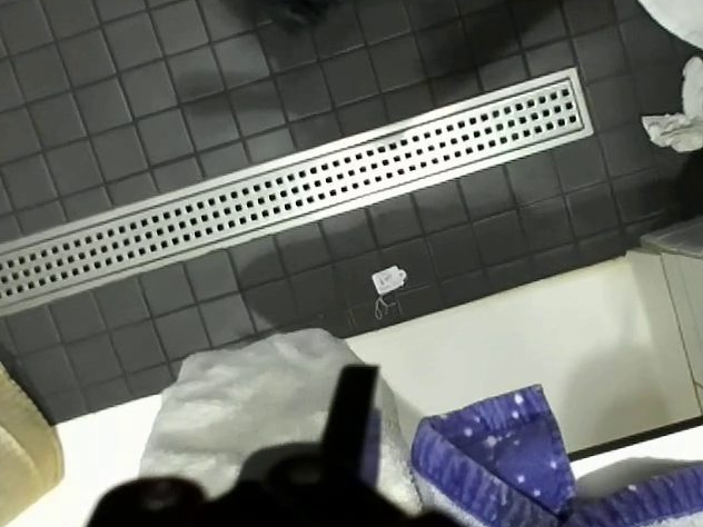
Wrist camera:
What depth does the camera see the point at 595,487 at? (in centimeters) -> Somewhere near 38.5 centimeters.
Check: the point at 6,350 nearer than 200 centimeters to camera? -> yep
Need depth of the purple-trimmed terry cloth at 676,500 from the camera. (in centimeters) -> It's roughly 35.9 centimeters from the lens.
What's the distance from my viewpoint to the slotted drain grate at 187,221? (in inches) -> It's about 37.1 inches away.
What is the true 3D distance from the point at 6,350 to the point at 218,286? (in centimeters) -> Around 25.6 centimeters, point to point.
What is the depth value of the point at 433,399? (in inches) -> Somewhere near 36.7 inches.
